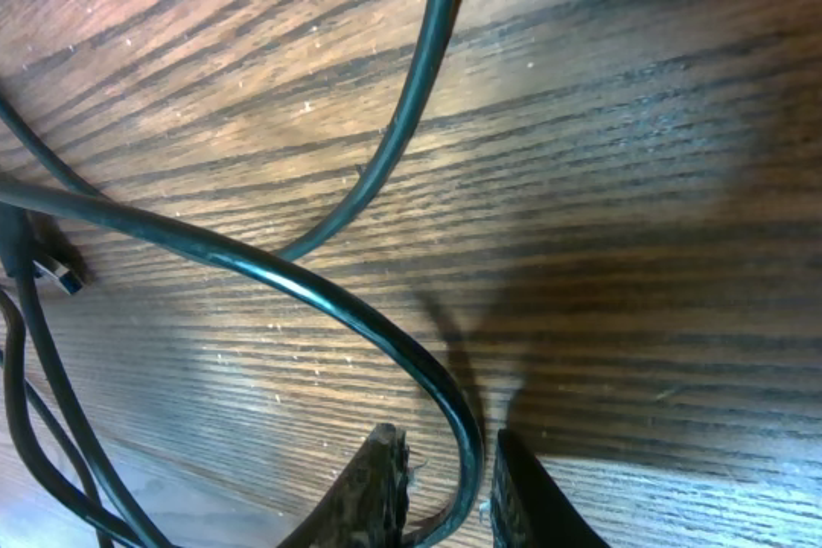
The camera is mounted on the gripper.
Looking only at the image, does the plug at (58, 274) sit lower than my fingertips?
No.
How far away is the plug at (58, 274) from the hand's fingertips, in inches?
About 5.6 inches.
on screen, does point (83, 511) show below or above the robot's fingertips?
Below.
